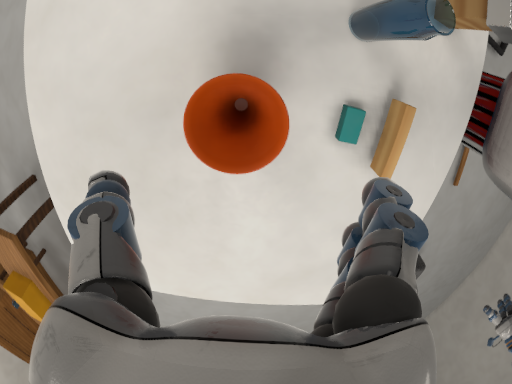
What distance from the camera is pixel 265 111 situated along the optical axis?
0.26m

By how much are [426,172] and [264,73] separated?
0.40 meters

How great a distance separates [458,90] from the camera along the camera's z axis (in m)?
0.30

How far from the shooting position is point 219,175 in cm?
40.4

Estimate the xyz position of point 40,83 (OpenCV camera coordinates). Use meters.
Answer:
(-0.440, -0.221, 0.273)

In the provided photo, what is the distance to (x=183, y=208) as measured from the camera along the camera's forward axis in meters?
0.44

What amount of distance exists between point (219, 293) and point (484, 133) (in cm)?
91.4

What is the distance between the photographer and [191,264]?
54.1 centimetres

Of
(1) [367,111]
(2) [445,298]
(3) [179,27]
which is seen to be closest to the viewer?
(3) [179,27]

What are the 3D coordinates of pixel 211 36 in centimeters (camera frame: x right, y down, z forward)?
(-6.5, -22.8, 27.5)

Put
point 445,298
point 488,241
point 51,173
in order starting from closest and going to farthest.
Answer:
point 51,173 → point 488,241 → point 445,298

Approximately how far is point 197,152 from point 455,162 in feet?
6.85

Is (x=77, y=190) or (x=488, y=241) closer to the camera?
(x=77, y=190)

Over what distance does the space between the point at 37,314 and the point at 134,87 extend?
6.411ft

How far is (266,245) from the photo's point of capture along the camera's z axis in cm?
50.3

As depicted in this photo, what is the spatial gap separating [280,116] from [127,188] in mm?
177

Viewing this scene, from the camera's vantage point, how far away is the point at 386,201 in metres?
0.08

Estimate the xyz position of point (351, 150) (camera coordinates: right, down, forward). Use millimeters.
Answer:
(172, -75, 378)

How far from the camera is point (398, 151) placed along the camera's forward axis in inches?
12.13

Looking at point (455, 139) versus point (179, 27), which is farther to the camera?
point (455, 139)

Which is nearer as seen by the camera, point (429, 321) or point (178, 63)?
point (178, 63)

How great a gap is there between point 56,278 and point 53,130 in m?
3.57

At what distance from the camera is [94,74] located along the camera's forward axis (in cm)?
28.7
